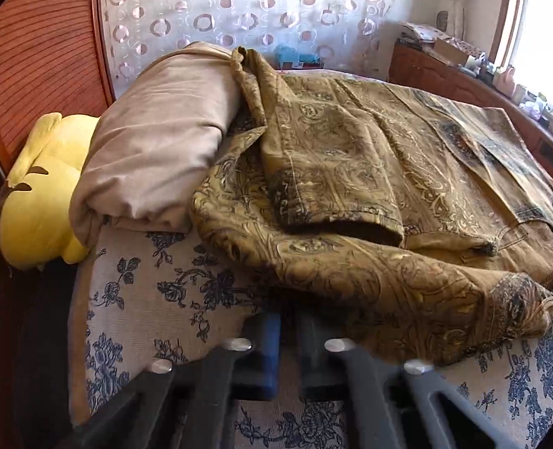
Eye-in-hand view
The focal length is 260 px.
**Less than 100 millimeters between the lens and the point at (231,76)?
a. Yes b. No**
b

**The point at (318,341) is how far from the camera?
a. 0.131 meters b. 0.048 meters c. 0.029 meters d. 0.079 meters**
d

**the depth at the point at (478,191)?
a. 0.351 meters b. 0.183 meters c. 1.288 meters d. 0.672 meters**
b

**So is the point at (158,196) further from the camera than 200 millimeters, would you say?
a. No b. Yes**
a

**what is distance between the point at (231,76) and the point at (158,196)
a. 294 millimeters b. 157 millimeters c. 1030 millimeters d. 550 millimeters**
b

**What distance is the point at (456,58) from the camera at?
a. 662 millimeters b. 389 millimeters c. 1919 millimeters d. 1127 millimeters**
d

